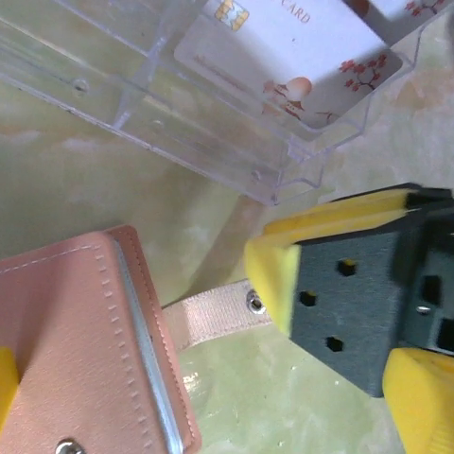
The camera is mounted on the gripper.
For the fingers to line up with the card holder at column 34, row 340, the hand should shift 4.5cm to the left.
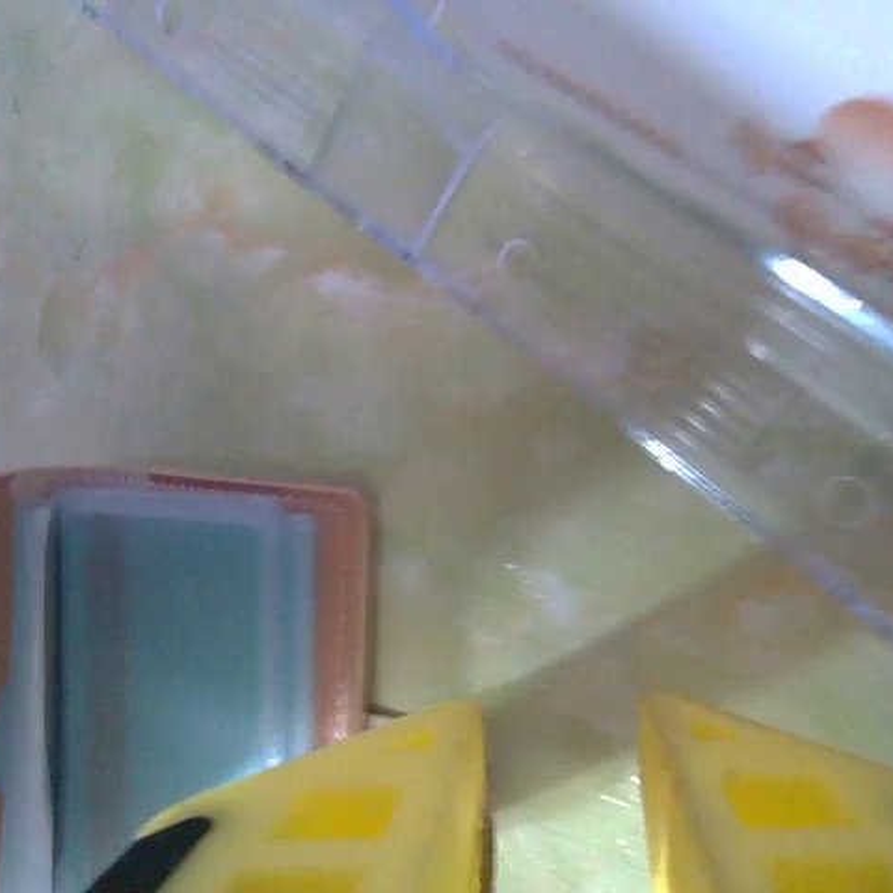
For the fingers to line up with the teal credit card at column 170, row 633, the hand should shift 7.6cm to the left.
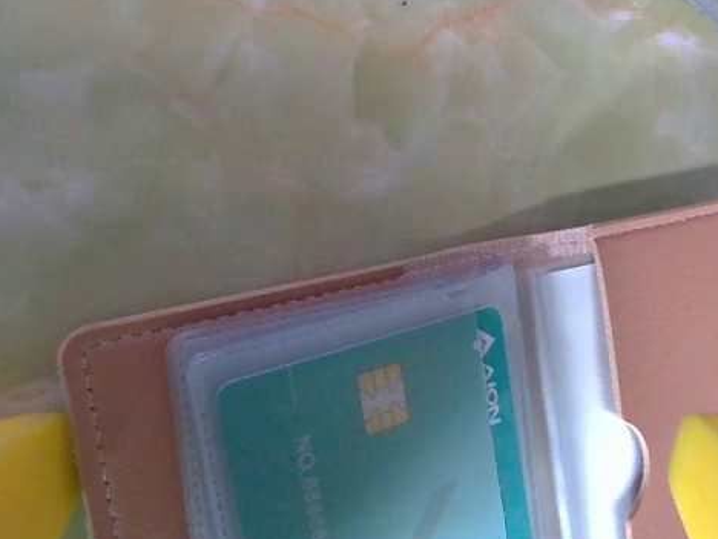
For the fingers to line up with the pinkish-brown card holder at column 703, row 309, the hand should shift 7.5cm to the right.
